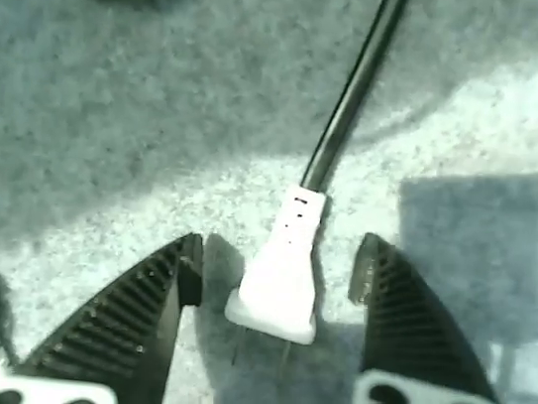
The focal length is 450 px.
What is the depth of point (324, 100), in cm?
11.7
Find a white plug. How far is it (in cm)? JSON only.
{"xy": [272, 302], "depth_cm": 12.3}
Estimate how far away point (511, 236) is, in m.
0.117
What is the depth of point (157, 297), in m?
0.099
